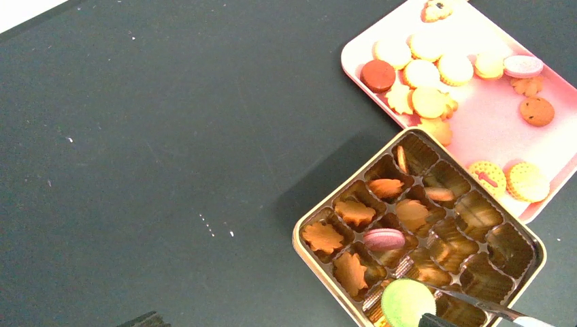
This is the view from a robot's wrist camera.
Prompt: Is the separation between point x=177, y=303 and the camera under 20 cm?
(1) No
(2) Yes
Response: (1) No

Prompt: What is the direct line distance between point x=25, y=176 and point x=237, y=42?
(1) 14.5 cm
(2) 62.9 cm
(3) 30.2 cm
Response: (3) 30.2 cm

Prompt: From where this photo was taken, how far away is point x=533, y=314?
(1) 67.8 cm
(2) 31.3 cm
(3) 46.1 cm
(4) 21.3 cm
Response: (2) 31.3 cm

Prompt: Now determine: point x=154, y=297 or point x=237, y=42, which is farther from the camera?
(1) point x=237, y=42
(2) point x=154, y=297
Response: (1) point x=237, y=42

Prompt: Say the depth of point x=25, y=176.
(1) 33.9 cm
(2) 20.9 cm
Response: (1) 33.9 cm

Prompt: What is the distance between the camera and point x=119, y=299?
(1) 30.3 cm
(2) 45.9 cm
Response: (1) 30.3 cm

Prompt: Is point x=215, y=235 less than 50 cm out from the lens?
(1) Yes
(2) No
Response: (1) Yes

